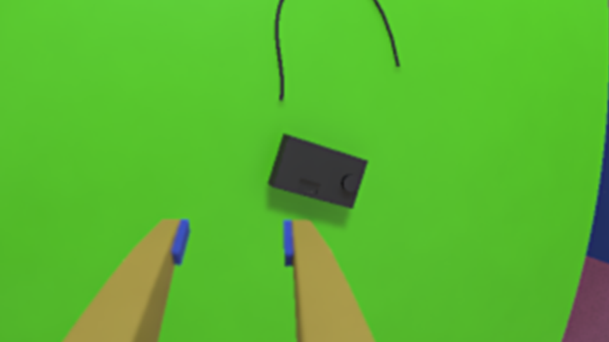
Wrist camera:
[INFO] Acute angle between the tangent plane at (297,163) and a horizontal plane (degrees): 0°
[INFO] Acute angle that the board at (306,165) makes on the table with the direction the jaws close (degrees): 19°
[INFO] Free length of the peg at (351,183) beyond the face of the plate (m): 0.007m
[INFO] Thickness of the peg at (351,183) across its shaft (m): 0.016m
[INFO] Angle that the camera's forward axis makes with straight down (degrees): 22°
